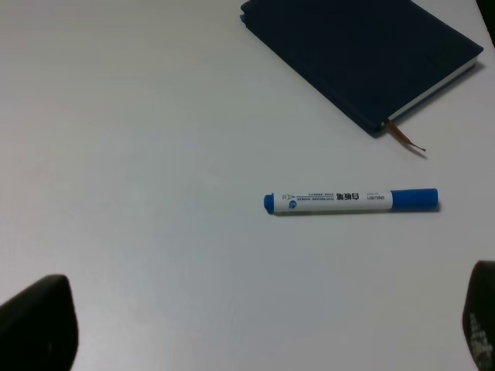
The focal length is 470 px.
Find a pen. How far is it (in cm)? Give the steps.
Location: (404, 200)
Edges: (264, 204), (438, 199)
Span in pixels = sqrt((438 - 264)**2 + (204 - 199)**2) = 174 px
Actual span ~ 14.2 cm
Depth = focal length * actual span / span in pixels = 470 * 14.2 / 174 = 38.4 cm
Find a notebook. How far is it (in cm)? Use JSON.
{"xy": [377, 57], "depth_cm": 47.1}
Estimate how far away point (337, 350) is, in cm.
33.0
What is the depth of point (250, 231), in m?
0.381
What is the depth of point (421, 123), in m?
0.447
